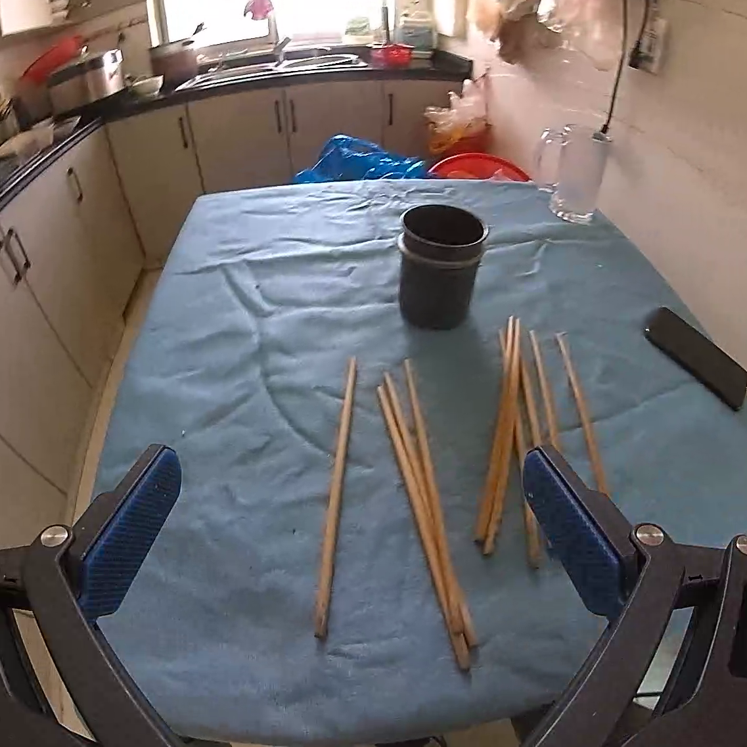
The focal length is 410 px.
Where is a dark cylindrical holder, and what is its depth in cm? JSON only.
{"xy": [443, 268], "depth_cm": 34.8}
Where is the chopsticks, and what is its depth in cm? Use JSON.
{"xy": [426, 485], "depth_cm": 28.3}
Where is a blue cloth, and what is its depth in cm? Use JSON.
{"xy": [251, 314], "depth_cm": 42.1}
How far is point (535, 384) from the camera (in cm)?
35.1
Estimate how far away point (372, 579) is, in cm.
23.3
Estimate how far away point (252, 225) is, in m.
0.559
